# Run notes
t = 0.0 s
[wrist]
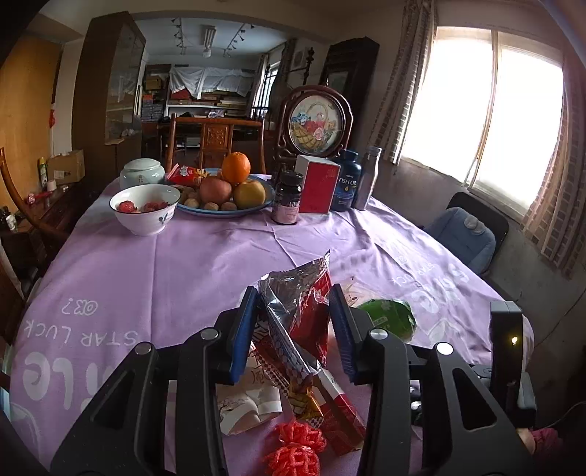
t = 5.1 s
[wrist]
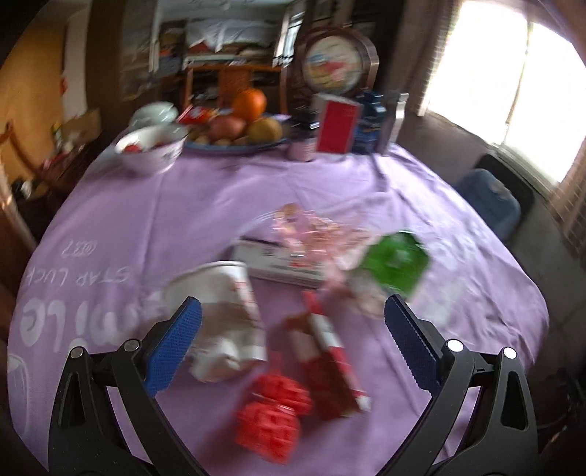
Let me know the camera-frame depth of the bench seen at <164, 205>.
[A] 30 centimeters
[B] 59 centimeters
A

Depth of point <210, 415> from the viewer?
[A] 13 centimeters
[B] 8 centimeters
A

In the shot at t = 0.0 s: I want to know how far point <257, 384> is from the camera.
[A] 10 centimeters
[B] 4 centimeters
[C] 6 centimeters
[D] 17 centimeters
D

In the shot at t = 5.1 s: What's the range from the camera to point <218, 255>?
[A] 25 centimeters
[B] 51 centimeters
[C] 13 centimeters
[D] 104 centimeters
A

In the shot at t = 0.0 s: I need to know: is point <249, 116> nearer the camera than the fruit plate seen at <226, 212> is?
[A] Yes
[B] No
B

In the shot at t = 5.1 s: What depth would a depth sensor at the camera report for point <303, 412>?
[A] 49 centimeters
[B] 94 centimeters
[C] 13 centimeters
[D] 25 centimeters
C

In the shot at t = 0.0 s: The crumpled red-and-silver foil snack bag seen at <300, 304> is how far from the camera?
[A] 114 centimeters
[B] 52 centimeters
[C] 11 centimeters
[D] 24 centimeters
C

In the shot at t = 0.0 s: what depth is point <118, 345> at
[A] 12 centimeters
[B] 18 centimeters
B

